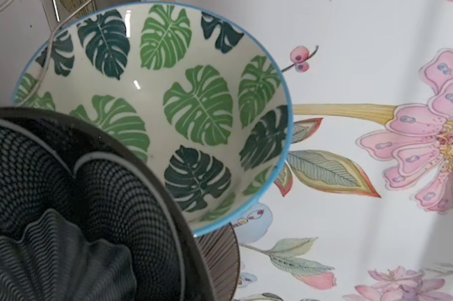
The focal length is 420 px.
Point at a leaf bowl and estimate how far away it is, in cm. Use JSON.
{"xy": [157, 70], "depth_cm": 21.6}
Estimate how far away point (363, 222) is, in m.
0.380
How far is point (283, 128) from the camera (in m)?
0.173
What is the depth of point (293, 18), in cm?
28.7
